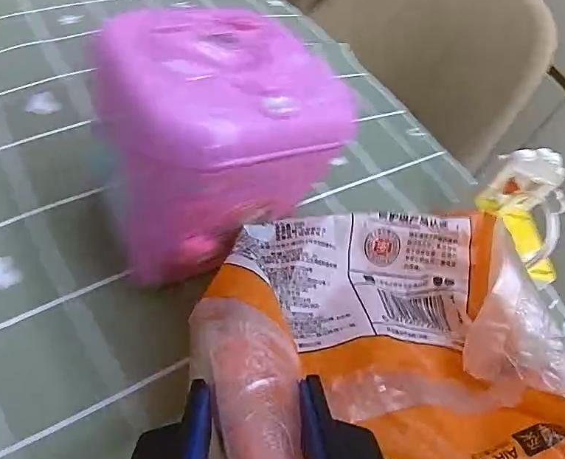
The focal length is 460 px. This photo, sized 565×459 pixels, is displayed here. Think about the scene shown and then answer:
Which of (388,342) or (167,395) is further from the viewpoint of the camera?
(167,395)

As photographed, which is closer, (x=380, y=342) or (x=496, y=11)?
(x=380, y=342)

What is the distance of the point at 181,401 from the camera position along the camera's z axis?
0.161 metres

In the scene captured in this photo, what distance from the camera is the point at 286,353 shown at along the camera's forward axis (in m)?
0.121

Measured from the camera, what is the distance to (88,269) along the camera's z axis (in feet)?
0.586

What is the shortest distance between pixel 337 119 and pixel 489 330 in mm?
88

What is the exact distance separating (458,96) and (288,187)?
0.698 metres

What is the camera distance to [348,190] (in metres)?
0.268

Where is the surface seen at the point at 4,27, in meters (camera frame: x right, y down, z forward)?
(-0.191, -0.151, 0.255)

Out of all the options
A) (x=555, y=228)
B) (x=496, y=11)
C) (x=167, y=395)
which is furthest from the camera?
(x=496, y=11)

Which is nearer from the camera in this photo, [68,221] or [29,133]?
[68,221]

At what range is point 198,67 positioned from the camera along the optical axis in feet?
0.427

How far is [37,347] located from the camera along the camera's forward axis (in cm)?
15.1

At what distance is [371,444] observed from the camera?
0.271 feet

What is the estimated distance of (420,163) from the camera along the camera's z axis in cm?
31.6

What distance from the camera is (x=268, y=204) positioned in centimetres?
16.3

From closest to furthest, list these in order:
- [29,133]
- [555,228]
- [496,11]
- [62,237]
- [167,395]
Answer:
[167,395], [62,237], [29,133], [555,228], [496,11]

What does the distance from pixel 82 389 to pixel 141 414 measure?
0.025 metres

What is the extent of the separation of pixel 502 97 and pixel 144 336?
71.9cm

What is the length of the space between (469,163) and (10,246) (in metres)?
0.737

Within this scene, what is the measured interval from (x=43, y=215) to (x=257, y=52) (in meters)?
0.119

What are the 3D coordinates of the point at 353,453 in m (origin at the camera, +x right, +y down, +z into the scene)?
(0.014, 0.043, 0.079)

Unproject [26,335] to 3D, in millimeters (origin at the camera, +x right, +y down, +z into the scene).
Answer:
(-99, 39, 152)
